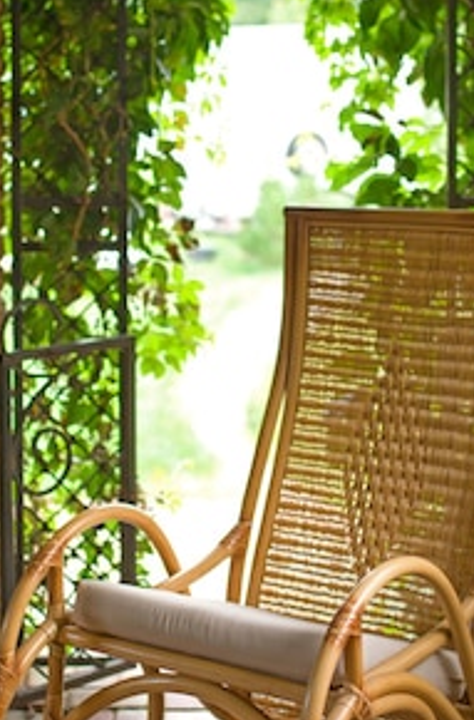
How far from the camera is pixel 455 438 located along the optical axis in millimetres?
3657

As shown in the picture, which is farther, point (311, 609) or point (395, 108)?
point (395, 108)

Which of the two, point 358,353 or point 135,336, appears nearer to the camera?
point 358,353

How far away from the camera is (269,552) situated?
12.6 feet

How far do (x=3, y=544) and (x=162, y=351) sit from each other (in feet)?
2.96

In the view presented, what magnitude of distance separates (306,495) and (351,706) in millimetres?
867

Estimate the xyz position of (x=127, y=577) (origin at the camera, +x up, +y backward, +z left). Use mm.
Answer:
(-529, -4798, 266)

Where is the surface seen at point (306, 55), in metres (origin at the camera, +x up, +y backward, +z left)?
(1.26, -8.16, -0.29)

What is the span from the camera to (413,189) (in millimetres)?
4916

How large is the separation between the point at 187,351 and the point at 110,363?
1.35 feet

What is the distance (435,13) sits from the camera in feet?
15.5

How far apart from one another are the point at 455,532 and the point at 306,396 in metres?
0.45

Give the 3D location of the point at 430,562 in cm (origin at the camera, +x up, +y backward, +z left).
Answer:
(-35, -344, -34)

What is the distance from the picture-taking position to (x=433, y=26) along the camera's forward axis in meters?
4.74

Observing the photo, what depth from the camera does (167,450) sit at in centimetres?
837

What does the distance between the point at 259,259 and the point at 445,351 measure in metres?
5.71

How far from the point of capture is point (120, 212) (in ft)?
15.5

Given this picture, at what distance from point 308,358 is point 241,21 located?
20.4ft

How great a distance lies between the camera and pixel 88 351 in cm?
466

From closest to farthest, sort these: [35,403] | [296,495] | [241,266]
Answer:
[296,495]
[35,403]
[241,266]

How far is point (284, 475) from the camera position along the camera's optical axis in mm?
3873

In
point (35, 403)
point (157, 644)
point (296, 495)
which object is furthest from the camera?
point (35, 403)

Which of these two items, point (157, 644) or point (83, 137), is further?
point (83, 137)
